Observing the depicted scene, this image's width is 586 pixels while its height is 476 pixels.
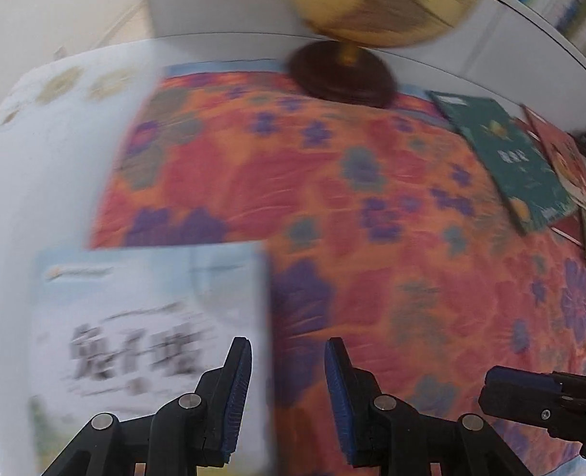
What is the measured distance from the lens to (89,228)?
0.21 metres

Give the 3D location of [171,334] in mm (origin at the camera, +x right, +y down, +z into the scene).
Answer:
(-69, 54, 151)

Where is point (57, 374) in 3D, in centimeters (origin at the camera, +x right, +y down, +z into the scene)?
(-15.0, 8.2, 12.8)

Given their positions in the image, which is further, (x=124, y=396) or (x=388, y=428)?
(x=124, y=396)

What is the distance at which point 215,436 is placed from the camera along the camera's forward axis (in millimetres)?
65

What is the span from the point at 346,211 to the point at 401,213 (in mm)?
51

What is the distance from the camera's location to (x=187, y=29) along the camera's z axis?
0.34 meters

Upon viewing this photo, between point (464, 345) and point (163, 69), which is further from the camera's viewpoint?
point (163, 69)

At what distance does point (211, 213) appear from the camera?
0.22 meters

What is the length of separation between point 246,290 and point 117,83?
333mm

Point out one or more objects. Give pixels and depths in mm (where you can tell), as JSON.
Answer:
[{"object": "green book", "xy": [523, 166], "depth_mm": 300}, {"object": "white table", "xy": [0, 238]}]

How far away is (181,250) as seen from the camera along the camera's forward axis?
6.67 inches

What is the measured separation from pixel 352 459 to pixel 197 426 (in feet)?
0.15

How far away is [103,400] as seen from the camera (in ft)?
0.42

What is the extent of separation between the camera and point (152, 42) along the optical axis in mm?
341

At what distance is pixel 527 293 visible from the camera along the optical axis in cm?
23.3

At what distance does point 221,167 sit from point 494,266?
26.8cm

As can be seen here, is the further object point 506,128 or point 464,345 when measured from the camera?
point 506,128
